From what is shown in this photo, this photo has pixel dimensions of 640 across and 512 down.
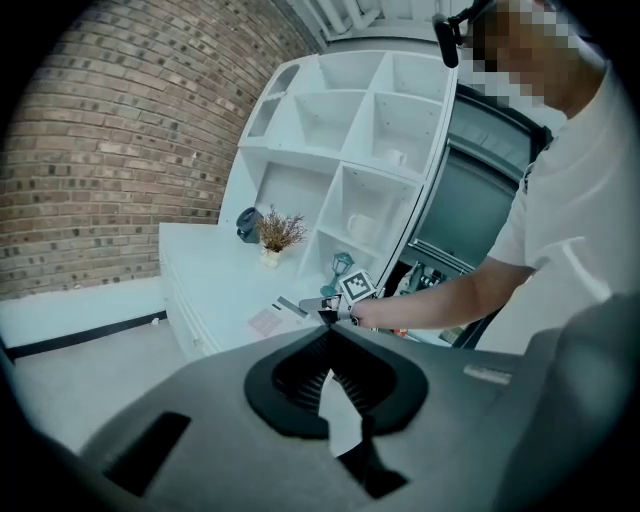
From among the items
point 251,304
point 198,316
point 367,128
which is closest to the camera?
point 198,316

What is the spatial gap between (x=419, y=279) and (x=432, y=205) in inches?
21.97

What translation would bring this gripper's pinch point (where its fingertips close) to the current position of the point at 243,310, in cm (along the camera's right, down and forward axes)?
(-23.0, 10.6, 26.8)

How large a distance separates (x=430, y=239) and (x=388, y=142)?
2.421 feet

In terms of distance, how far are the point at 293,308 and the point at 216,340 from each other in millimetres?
217

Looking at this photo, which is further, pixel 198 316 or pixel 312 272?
pixel 312 272

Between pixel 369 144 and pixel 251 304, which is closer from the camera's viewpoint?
pixel 251 304

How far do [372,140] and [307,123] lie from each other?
432 mm

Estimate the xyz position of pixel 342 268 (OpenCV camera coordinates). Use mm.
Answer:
(71, 56, 557)

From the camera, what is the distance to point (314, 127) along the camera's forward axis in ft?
2.51

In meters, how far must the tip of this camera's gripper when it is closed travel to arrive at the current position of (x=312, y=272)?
0.57

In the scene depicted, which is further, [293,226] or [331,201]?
[293,226]

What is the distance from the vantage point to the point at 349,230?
1.759 ft

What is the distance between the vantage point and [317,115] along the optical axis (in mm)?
693

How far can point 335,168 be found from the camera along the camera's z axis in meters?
0.61

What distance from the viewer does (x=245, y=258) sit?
0.65 m

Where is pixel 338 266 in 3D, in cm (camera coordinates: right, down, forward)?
(5.6, 4.9, 56.0)

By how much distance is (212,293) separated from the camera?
1.240 ft

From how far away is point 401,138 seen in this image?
57.8cm

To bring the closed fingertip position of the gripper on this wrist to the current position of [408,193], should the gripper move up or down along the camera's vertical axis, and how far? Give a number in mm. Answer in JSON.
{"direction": "up", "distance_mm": 263}

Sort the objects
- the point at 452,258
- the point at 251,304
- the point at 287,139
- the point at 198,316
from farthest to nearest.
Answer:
the point at 452,258 → the point at 287,139 → the point at 251,304 → the point at 198,316

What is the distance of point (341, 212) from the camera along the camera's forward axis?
621mm

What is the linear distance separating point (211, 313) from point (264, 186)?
0.96 meters

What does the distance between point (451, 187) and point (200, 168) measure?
5.502 feet

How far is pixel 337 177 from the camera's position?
1.670 feet

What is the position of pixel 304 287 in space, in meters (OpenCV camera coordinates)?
(-0.078, 0.140, 0.610)

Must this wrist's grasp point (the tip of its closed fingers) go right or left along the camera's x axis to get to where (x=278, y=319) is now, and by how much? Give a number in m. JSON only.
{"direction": "left", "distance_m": 0.128}
